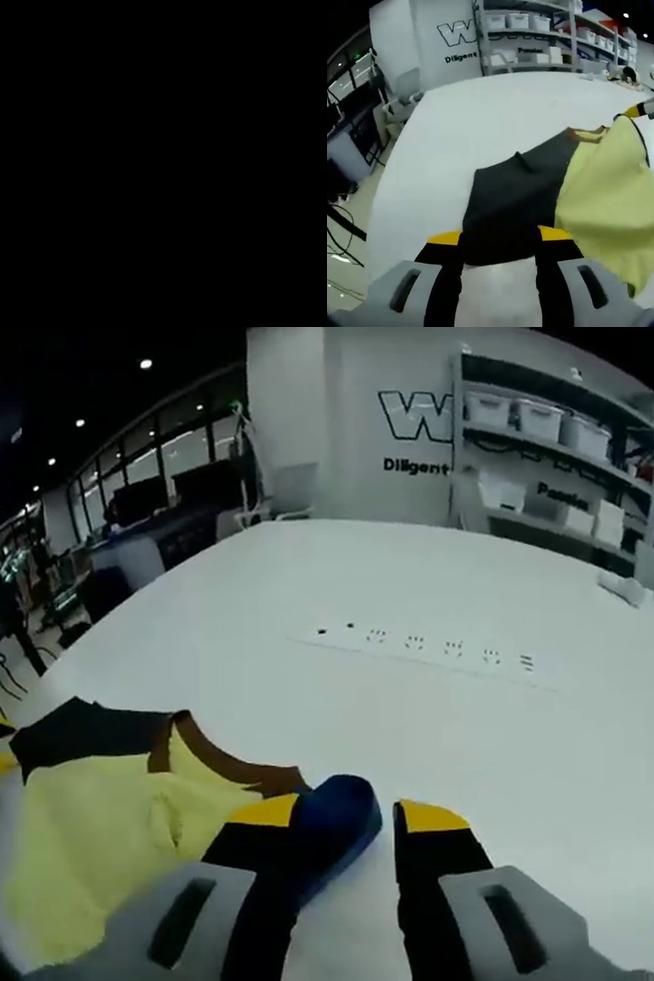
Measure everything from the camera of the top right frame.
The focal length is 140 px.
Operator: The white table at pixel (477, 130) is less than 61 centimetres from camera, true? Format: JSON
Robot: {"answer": true}
